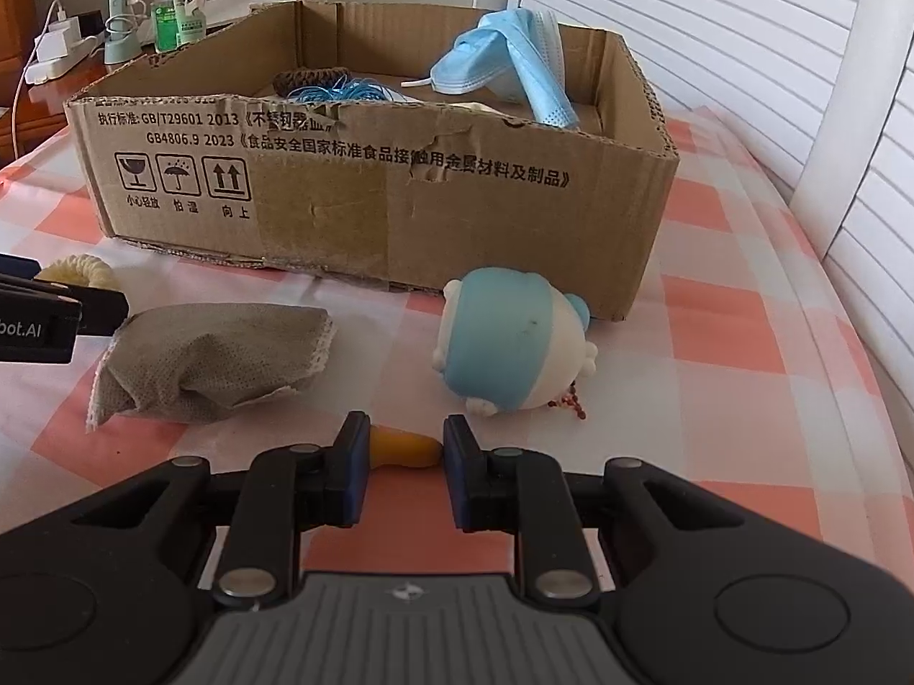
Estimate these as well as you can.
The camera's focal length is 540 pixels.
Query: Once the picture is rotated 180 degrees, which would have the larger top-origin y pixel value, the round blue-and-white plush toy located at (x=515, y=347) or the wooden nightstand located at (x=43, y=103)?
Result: the wooden nightstand
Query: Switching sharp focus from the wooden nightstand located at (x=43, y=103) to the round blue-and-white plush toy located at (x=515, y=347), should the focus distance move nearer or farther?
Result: nearer
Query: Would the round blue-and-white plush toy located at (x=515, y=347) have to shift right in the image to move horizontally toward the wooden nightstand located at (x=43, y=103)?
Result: no
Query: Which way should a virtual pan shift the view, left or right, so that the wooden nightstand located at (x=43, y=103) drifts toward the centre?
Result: left
